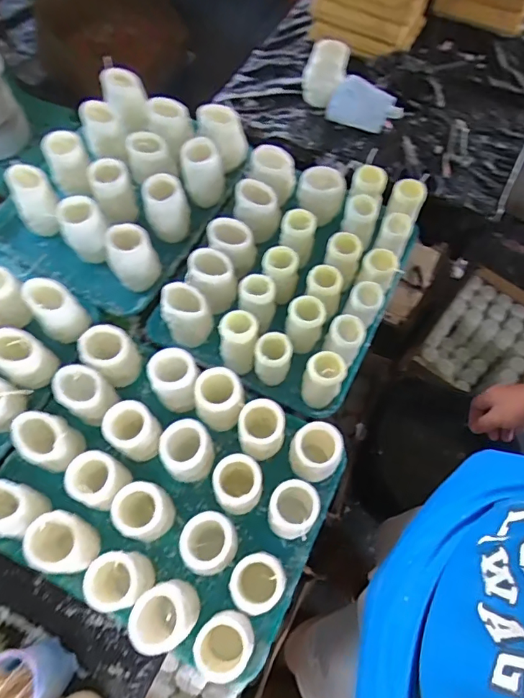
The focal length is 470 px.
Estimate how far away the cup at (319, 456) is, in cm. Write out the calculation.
Opposite edges: (316, 421), (316, 483)
Actual size ≈ 8.6 cm
Size in pixels = 483 − 421 = 62 px
Distance from the camera = focal length × actual size / size in pixels = 470 × 8.6 / 62 = 65.2 cm
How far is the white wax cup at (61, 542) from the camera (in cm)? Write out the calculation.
Opposite edges: (22, 543), (100, 543)
Actual size ≈ 10.0 cm
Size in pixels = 100 − 22 = 78 px
Distance from the camera = focal length × actual size / size in pixels = 470 × 10.0 / 78 = 60.3 cm
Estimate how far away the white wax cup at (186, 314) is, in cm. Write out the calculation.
Opposite edges: (186, 283), (186, 348)
Actual size ≈ 10.3 cm
Size in pixels = 348 − 283 = 65 px
Distance from the camera = focal length × actual size / size in pixels = 470 × 10.3 / 65 = 74.5 cm
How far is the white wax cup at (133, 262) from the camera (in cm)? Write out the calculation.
Opposite edges: (134, 224), (134, 292)
Actual size ≈ 11.2 cm
Size in pixels = 292 − 224 = 68 px
Distance from the camera = focal length × actual size / size in pixels = 470 × 11.2 / 68 = 77.4 cm
